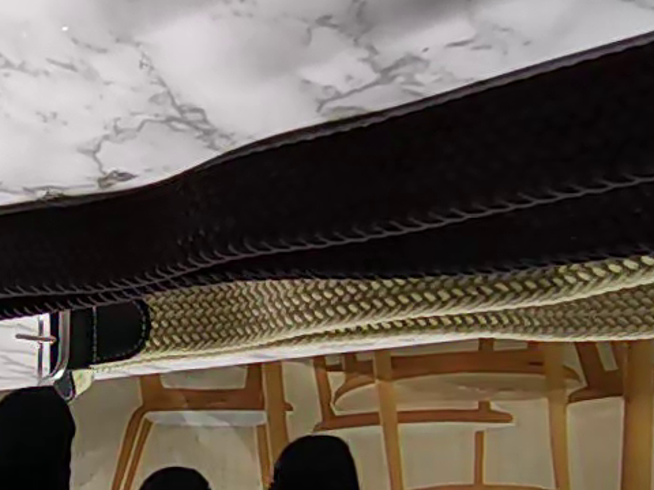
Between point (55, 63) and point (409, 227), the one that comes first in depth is point (55, 63).
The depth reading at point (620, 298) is 33.5 cm.
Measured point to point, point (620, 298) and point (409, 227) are 16.1 cm apart.
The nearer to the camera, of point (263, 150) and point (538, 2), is point (538, 2).
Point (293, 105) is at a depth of 21.0 cm.
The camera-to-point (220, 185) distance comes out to 22.4 cm.
